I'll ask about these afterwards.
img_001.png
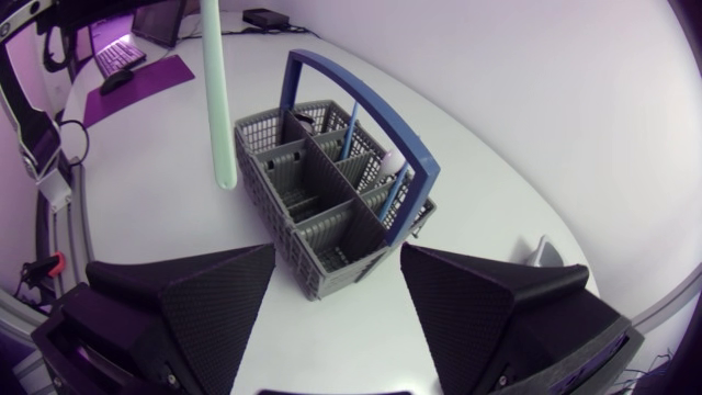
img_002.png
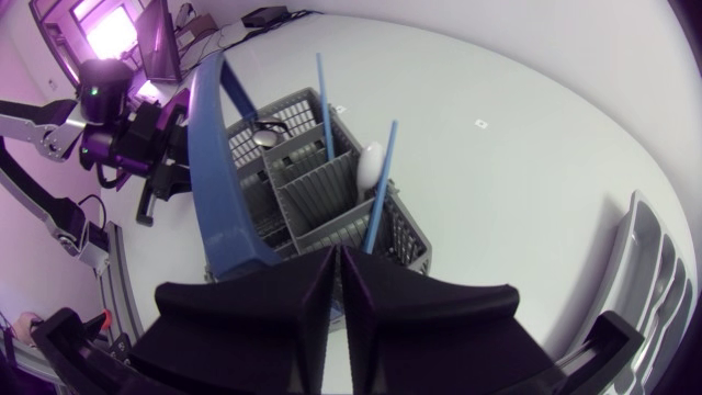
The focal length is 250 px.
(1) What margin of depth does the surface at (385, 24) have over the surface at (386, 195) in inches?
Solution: 15.9 inches.
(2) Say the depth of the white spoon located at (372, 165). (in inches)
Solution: 7.4 inches.
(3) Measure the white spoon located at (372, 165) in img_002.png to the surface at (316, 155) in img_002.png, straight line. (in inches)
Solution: 3.4 inches.
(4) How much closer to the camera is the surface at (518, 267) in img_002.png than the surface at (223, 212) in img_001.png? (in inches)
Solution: 4.6 inches.
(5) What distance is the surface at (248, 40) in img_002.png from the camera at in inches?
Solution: 31.4 inches.
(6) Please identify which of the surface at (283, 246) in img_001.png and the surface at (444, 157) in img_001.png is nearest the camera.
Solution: The surface at (283, 246) in img_001.png.
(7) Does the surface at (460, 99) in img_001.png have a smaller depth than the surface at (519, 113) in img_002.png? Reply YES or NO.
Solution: NO.
